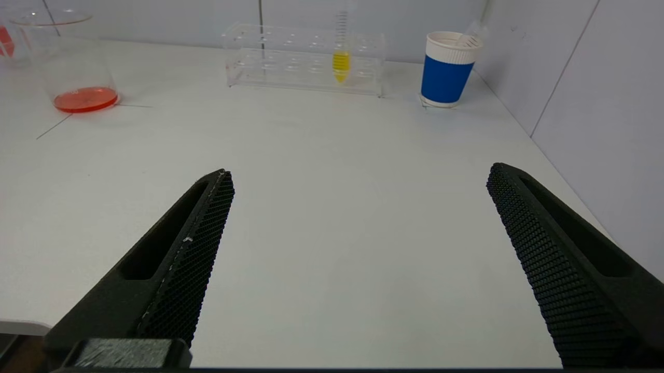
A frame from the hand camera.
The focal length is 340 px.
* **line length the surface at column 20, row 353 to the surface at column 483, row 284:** 32.0 centimeters
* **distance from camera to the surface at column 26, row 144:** 36.4 centimeters
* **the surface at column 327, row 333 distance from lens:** 21.9 centimeters
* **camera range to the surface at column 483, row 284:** 25.7 centimeters
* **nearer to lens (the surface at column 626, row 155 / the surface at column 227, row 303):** the surface at column 227, row 303
